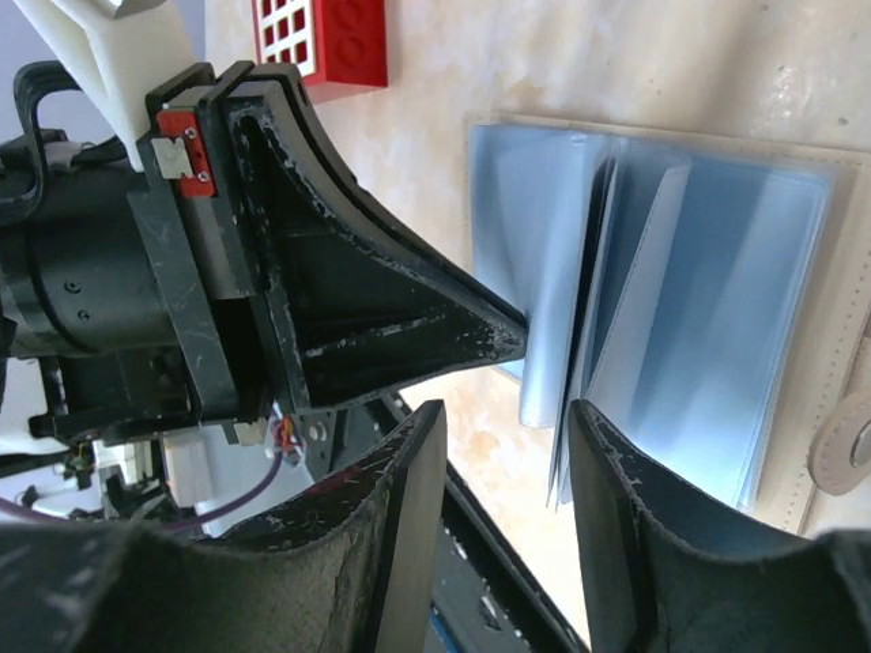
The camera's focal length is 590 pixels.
> On which side, left or right, of the fingers is the red block at (324, 34)?
left
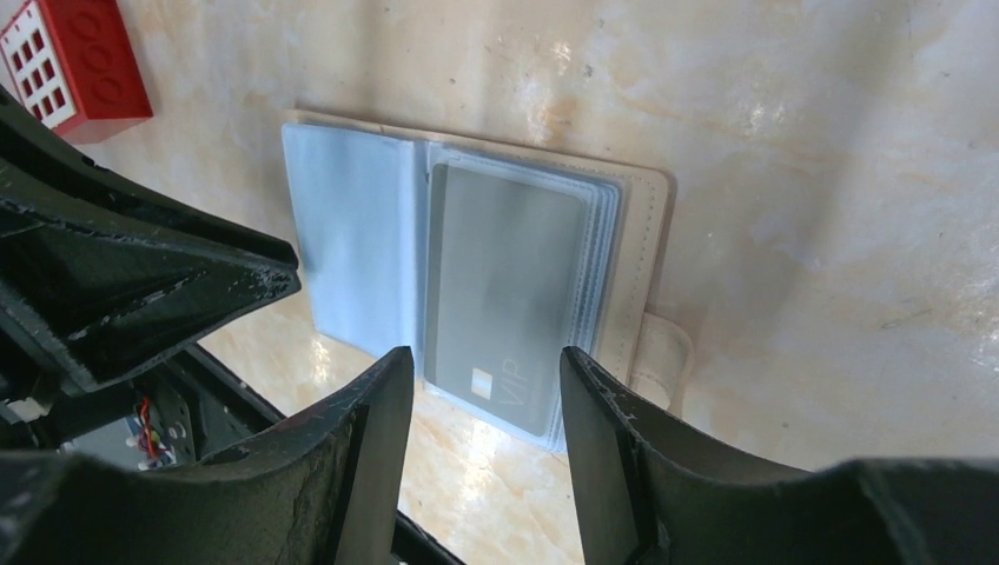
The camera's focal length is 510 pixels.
> On which side, left or right, of the fingers is the red block?
left
